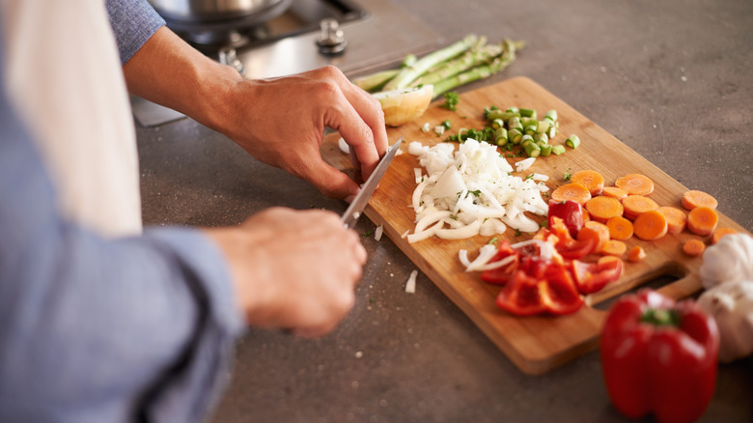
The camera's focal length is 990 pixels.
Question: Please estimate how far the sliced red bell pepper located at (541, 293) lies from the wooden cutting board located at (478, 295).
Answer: 2.2 in.

